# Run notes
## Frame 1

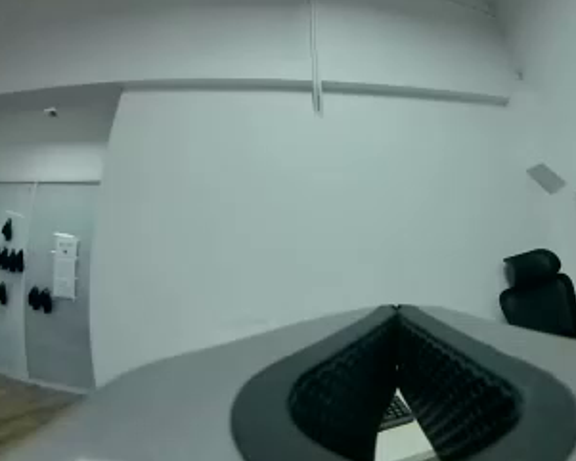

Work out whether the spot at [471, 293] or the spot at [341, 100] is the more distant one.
The spot at [341, 100].
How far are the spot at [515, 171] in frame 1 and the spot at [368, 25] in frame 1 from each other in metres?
Approximately 1.32m.
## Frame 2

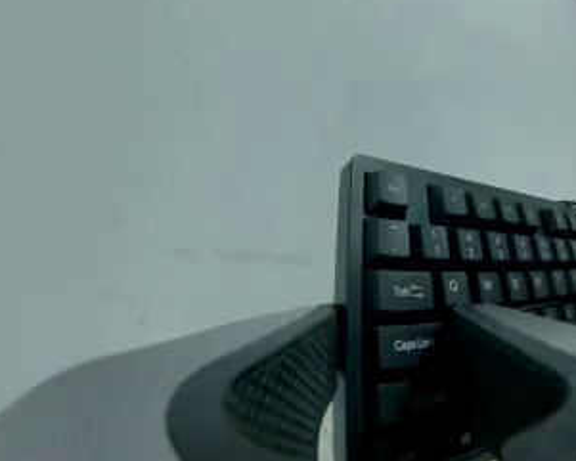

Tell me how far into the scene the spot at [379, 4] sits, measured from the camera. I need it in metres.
Approximately 0.43m.
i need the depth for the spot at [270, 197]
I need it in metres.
Approximately 0.46m.
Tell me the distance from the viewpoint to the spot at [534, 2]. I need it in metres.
Approximately 0.47m.
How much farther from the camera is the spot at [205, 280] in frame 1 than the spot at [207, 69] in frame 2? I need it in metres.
0.85m.
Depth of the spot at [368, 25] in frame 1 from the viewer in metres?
Approximately 1.47m.
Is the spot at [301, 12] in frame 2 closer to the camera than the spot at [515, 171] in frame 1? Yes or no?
Yes.
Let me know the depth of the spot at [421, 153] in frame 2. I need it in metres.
Approximately 0.48m.
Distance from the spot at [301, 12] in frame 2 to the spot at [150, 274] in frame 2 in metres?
Approximately 0.48m.
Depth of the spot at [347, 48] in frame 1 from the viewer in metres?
Approximately 1.44m.
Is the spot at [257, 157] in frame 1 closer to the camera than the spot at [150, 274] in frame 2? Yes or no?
No.
